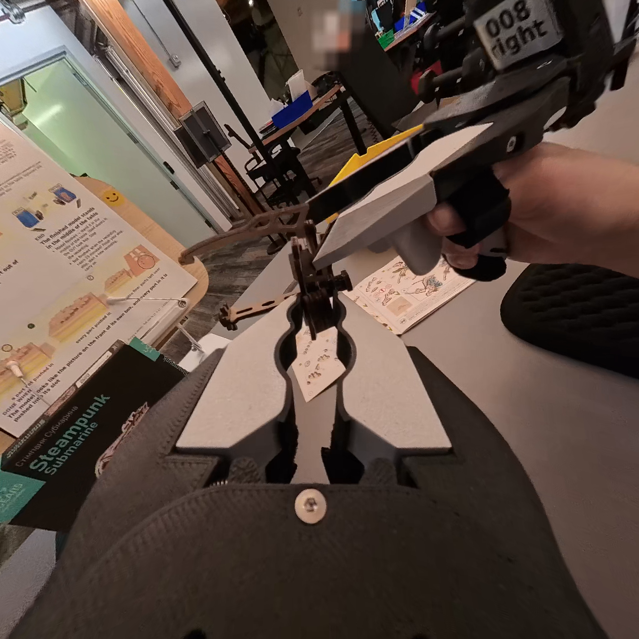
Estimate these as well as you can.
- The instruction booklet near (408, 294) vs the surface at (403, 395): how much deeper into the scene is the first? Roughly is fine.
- 30 cm
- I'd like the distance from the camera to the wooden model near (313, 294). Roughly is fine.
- 14 cm
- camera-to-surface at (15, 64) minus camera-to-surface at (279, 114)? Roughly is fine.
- 46 cm
